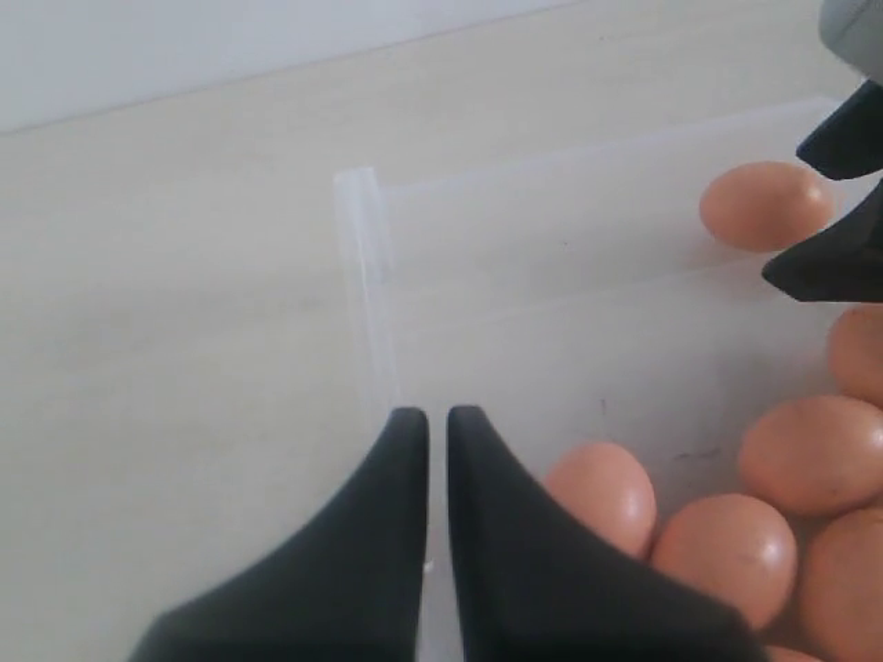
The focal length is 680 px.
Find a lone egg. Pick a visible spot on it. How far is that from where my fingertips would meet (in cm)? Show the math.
Where the fingertips would meet: pixel (448, 481), depth ≈ 12.0 cm
Lone egg: pixel (766, 206), depth ≈ 31.4 cm
Forward = object depth − fingertip depth = 31.4 − 12.0 = 19.4 cm
Right of the fingertips ≈ 14.8 cm
Down from the fingertips ≈ -7.5 cm
Total distance = √(forward² + right² + down²) = √(19.4² + 14.8² + (-7.5)²) = 25.5 cm
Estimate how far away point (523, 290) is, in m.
0.35
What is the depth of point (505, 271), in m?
0.36
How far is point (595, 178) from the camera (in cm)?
39.2
